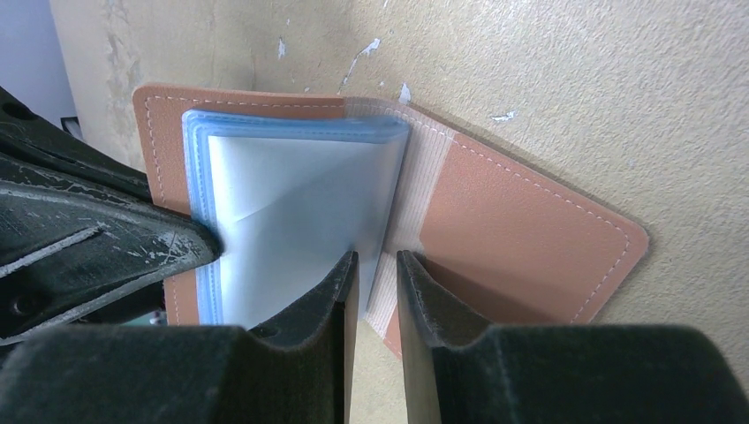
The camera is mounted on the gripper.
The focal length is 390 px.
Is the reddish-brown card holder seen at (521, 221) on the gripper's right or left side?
right

